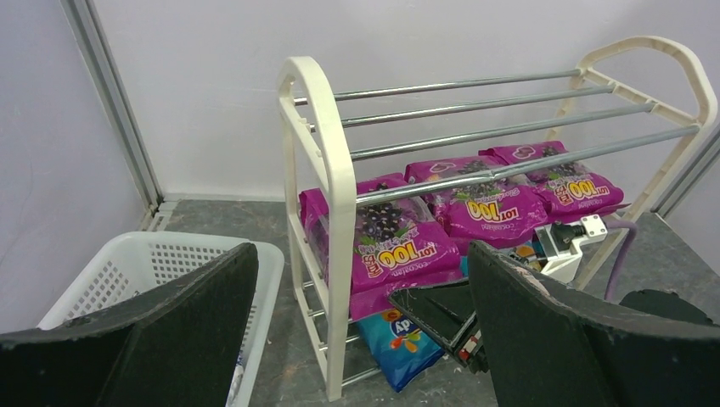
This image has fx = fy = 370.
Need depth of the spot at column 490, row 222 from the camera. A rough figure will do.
The camera is 0.43 metres from the spot at column 490, row 222.

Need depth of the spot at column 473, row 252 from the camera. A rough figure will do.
The camera is 0.14 metres from the spot at column 473, row 252.

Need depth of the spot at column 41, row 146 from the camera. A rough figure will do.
The camera is 0.50 metres from the spot at column 41, row 146.

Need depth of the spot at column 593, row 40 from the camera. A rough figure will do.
The camera is 0.63 metres from the spot at column 593, row 40.

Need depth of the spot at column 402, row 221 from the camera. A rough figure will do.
The camera is 0.41 metres from the spot at column 402, row 221.

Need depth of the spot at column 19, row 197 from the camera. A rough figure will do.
The camera is 0.47 metres from the spot at column 19, row 197.

